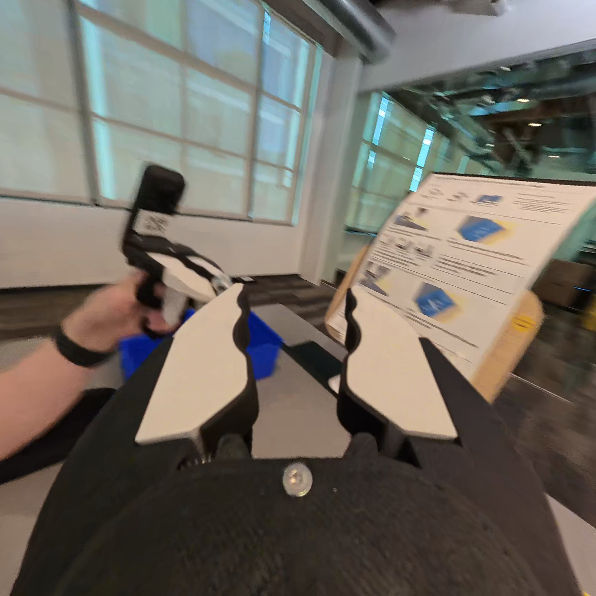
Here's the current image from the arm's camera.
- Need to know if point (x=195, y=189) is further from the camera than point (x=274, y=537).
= yes
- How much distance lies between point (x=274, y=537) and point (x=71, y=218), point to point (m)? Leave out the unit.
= 2.99
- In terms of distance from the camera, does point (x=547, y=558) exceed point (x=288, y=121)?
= no
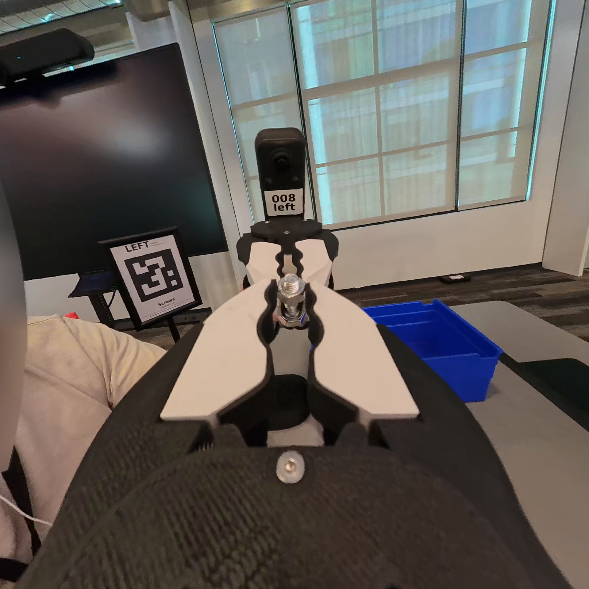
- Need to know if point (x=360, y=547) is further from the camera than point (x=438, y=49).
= no
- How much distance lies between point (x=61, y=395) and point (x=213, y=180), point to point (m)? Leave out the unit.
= 2.41
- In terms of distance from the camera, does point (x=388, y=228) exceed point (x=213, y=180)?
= yes
